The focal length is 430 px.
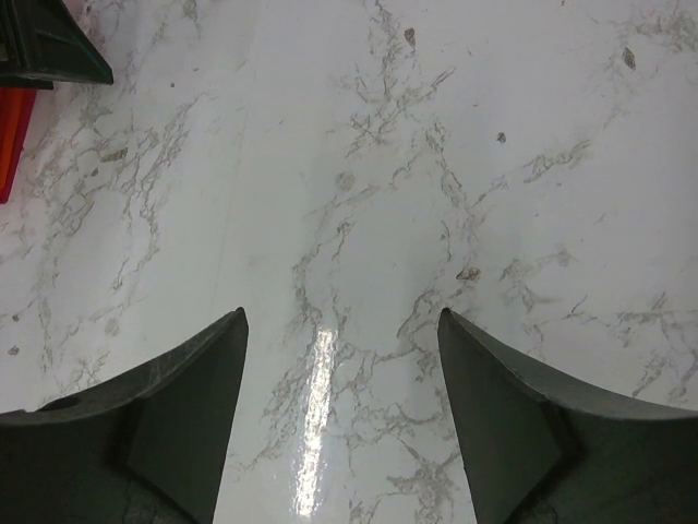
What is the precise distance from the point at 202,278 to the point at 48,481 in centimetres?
24.0

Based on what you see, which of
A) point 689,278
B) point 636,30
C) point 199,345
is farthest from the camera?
point 636,30

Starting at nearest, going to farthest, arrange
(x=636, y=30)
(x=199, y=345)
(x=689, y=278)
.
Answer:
1. (x=199, y=345)
2. (x=689, y=278)
3. (x=636, y=30)

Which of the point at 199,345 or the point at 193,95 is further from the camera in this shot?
the point at 193,95

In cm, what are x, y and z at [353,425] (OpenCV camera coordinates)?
(0.4, 9.1, 24.0)

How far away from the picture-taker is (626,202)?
22.3 cm

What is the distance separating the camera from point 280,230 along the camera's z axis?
278mm

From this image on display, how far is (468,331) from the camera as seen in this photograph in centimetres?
12.3

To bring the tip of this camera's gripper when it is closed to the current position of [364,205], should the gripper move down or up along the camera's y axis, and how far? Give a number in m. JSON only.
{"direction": "up", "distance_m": 0.056}

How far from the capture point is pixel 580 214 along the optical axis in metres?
0.228

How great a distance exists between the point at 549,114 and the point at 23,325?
15.66 inches

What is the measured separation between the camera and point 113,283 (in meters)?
0.308

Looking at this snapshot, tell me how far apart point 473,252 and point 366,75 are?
0.139 m

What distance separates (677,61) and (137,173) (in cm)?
35.3

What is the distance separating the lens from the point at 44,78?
270mm

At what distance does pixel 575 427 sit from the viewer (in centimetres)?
6.2

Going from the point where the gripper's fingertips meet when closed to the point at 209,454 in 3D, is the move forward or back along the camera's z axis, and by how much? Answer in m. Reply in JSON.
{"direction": "back", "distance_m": 0.040}

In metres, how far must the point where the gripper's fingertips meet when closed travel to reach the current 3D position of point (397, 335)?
0.101

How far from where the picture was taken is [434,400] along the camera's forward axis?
0.756 ft

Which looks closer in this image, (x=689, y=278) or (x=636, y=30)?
(x=689, y=278)

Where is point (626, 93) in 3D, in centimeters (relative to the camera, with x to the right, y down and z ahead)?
(15.5, -9.4, 23.3)

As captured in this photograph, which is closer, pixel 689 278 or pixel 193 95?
pixel 689 278

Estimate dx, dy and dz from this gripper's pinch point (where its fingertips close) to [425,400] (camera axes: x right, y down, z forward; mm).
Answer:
(45, 54, 83)

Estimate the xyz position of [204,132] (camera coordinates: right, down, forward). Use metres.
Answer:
(-0.105, -0.096, 0.312)

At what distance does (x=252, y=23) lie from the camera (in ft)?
1.048

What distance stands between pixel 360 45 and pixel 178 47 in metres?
0.153

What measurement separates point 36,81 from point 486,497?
16.25 inches
